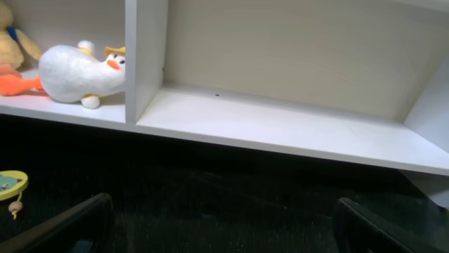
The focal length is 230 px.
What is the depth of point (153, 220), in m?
0.284
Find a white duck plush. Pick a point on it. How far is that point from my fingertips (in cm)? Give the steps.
Where the fingertips would meet: pixel (224, 199), depth: about 9.9 cm
White duck plush: pixel (80, 78), depth: about 30.4 cm
Forward = object depth - fingertip depth = 30.4 - 9.9 = 20.5 cm
Right of the fingertips: about -19.1 cm
Down from the fingertips: about -9.8 cm
Total distance = sqrt(forward^2 + right^2 + down^2) = sqrt(20.5^2 + (-19.1)^2 + (-9.8)^2) = 29.7 cm
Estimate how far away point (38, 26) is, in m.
0.414
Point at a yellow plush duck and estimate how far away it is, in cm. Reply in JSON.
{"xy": [12, 37], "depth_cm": 37.6}
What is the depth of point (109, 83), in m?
0.317
